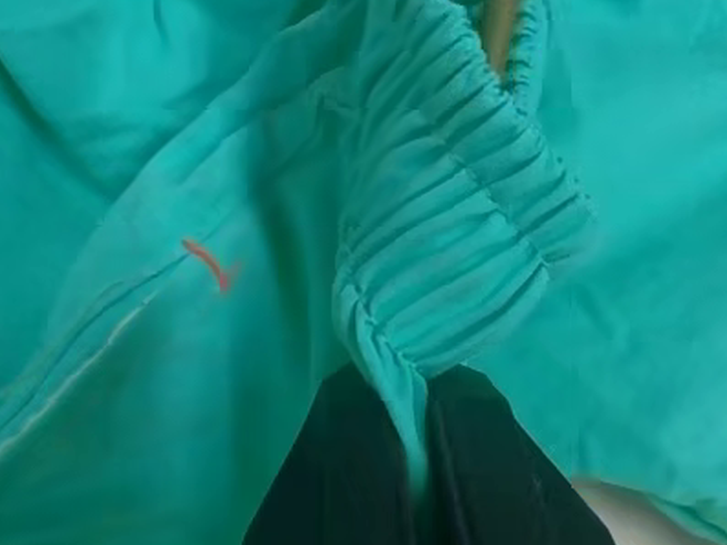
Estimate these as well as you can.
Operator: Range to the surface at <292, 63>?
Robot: 119 mm
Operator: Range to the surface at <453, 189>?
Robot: 75 mm
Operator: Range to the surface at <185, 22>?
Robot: 129 mm
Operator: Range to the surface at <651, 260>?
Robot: 153 mm
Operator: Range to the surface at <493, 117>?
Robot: 74 mm
